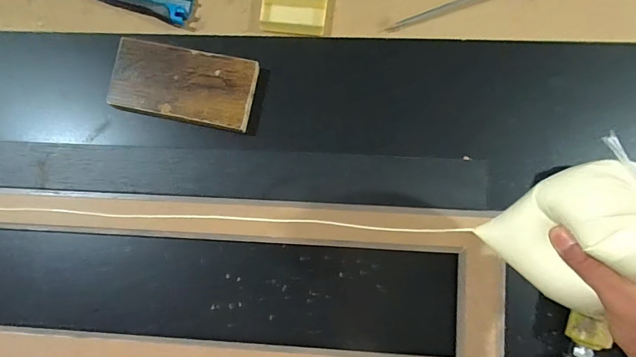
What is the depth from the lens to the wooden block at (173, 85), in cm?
39.5
